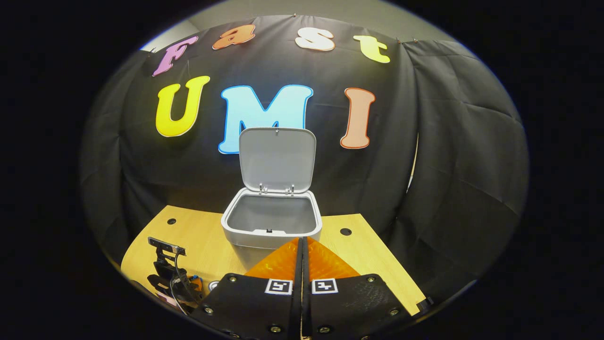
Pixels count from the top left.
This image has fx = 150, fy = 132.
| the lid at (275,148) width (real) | 7.3 inches |
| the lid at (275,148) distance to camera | 13.8 inches |
